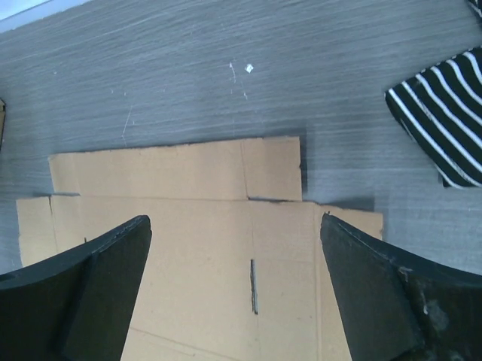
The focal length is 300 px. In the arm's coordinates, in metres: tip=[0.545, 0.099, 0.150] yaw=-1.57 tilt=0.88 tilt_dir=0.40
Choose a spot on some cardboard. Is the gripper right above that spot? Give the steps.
Cardboard: pixel (246, 168)
Spot straight below the gripper: (297, 192)
Offset right in the image ~ -0.049 m
Offset up in the image ~ 0.021 m
Image right, in the arm's axes = (cos(yaw), sin(yaw)) = (cos(-1.57), sin(-1.57)) = (0.001, -1.000)
Image up, in the arm's axes = (-sin(yaw), cos(yaw)) = (1.000, 0.001)
Move = offset right * image right + offset up * image up = -0.049 * (0.001, -1.000) + 0.021 * (1.000, 0.001) = (0.021, 0.049) m
New position = tip + move = (0.545, 0.099) + (0.021, 0.049) = (0.566, 0.148) m
Length of the move = sqrt(0.021**2 + 0.049**2) = 0.053 m
Lined up (within 0.02 m)? 0.053 >= 0.02, so no
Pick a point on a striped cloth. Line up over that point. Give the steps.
Striped cloth: pixel (435, 104)
Spot straight below the gripper: (297, 192)
Offset right in the image ~ 0.100 m
Offset up in the image ~ 0.067 m
Image right, in the arm's axes = (cos(yaw), sin(yaw)) = (cos(-1.57), sin(-1.57)) = (0.001, -1.000)
Image up, in the arm's axes = (-sin(yaw), cos(yaw)) = (1.000, 0.001)
Move = offset right * image right + offset up * image up = 0.100 * (0.001, -1.000) + 0.067 * (1.000, 0.001) = (0.067, -0.100) m
New position = tip + move = (0.545, 0.099) + (0.067, -0.100) = (0.612, -0.001) m
Length of the move = sqrt(0.067**2 + (-0.100)**2) = 0.120 m
Lined up to begin with (within 0.02 m)? 0.120 >= 0.02, so no
